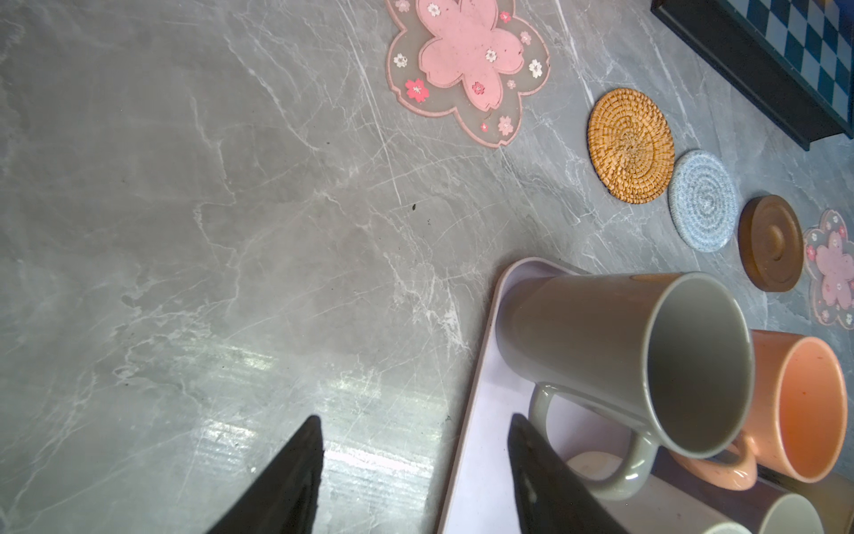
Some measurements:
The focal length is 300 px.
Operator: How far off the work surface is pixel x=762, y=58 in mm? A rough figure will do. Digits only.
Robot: 29
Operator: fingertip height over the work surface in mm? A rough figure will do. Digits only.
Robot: 119
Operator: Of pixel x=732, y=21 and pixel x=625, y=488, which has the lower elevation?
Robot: pixel x=732, y=21
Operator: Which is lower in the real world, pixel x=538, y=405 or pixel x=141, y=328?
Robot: pixel x=141, y=328
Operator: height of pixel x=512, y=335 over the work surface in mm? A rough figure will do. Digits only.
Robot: 19
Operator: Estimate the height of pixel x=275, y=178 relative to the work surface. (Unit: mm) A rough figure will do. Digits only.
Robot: 0
